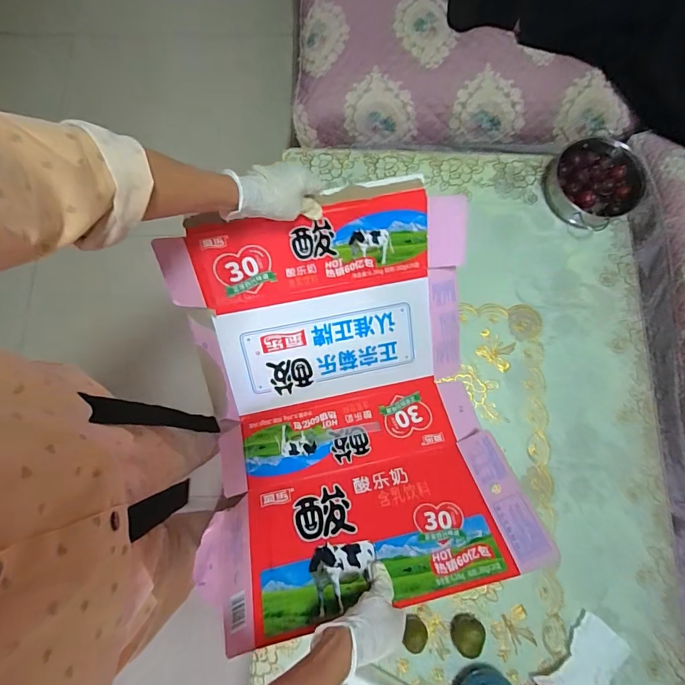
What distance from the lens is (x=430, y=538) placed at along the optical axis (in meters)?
0.558

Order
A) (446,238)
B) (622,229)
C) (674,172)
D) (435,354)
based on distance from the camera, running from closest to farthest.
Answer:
(446,238) < (435,354) < (622,229) < (674,172)

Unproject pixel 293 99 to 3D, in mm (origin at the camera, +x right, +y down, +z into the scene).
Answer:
(-131, -657, 1096)

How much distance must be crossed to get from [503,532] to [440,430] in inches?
6.92

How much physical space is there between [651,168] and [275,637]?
4.269 feet

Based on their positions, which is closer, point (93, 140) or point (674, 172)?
point (93, 140)

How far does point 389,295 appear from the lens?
2.117ft

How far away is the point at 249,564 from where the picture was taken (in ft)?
1.840

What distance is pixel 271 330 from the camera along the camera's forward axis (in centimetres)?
63.4

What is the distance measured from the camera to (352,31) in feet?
3.374

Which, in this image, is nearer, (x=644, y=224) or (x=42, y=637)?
(x=42, y=637)

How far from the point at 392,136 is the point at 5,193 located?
1.050m

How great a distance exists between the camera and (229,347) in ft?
2.080

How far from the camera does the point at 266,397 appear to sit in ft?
2.205

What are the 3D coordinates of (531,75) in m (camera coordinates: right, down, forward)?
(0.484, -0.683, 1.038)

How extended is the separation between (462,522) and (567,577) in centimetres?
27.0

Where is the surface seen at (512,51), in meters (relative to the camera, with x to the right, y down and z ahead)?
(0.429, -0.734, 1.024)

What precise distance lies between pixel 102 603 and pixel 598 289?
88.2 centimetres

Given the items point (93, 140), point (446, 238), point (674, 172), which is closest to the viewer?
point (93, 140)

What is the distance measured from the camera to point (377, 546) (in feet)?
1.833

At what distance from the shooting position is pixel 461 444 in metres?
0.651

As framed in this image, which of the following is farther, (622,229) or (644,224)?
(644,224)

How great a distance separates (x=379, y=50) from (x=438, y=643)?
4.178 ft
